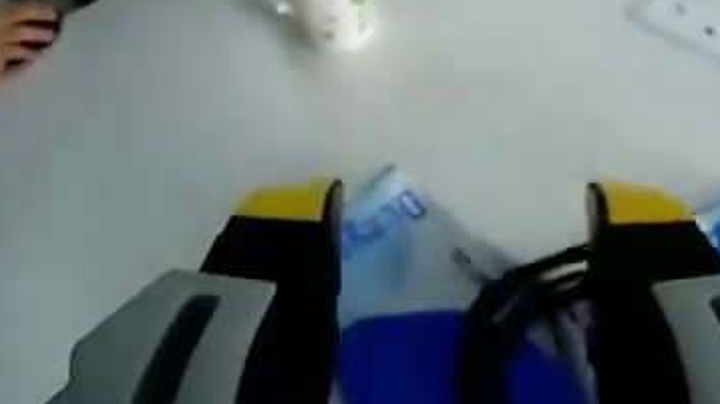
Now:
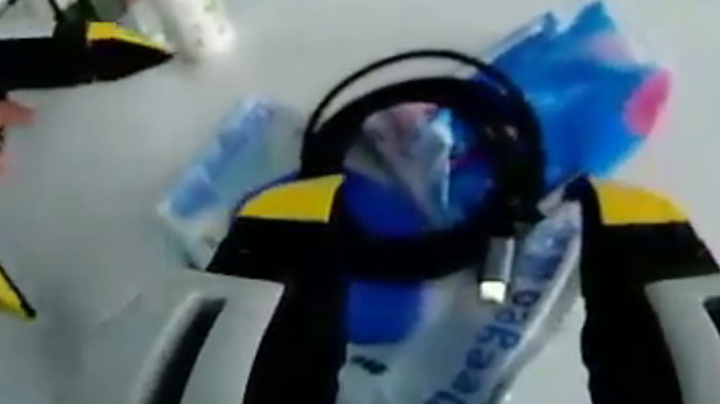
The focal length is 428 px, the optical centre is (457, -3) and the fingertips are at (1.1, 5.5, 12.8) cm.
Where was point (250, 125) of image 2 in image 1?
[390, 216]
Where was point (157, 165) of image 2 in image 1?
[243, 176]
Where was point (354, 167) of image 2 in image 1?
[533, 339]
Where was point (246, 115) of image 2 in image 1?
[388, 201]
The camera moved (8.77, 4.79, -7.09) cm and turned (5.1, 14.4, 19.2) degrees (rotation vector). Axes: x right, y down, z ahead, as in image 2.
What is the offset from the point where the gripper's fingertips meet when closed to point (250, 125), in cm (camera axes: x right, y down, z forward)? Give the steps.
Same point in image 1: (390, 216)
Lens distortion: large, but it mostly cancels out here
With the camera's turn undone = (390, 216) rotated by (-5.1, -14.4, -19.2) degrees = (362, 310)
Disparity in y = 310 − 125 = 185 px
Pixels from centre = 310 − (-3) = 313 px
Depth = (focal length × move down − pixels from centre × move ahead) / disparity = (428 × 4.79 − 313 × (-7.09)) / 185 = (2050.12 − (-2219.17)) / 185 = 4269.29 / 185 = 23.1 cm
Right of the camera ≈ -12.7 cm
Down from the camera ≈ 7.9 cm
From the fingertips = (right, down, depth) − fingertips = (-12.7, 7.9, 23.1) − (1.1, 5.5, 12.8) = (-13.8, 2.4, 10.3) cm
Between the fingers? no
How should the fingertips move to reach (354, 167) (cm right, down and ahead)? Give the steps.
Same point in image 1: (533, 339)
Lens distortion: too large to triangulate
Depth by eye ≈ 19.4 cm
Right of the camera ≈ -5.1 cm
Down from the camera ≈ 8.4 cm
From the fingertips = (right, down, depth) − fingertips = (-5.1, 8.4, 19.4) − (1.1, 5.5, 12.8) = (-6.2, 2.9, 6.6) cm
Between the fingers? no
